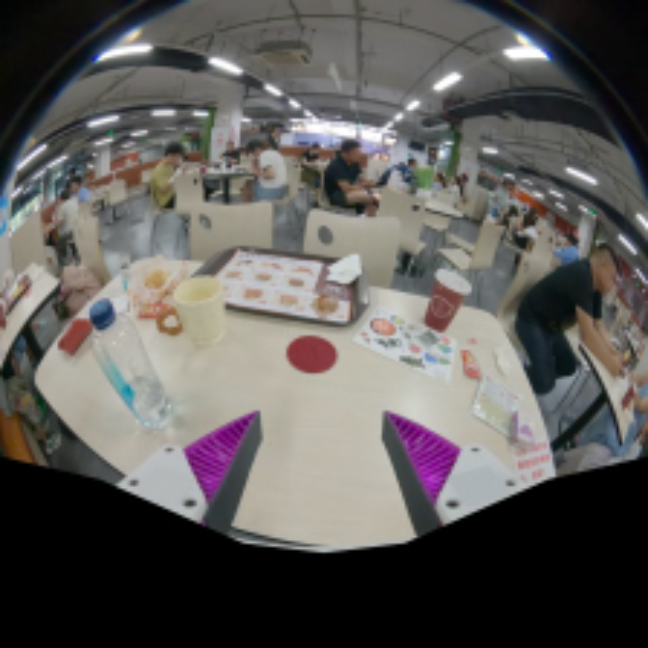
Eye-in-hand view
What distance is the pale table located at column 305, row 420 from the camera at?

34.6 cm

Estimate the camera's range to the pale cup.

37.1 cm

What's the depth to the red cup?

50.2 cm

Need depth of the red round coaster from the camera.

45.0 cm

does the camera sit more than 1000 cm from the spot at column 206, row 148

no

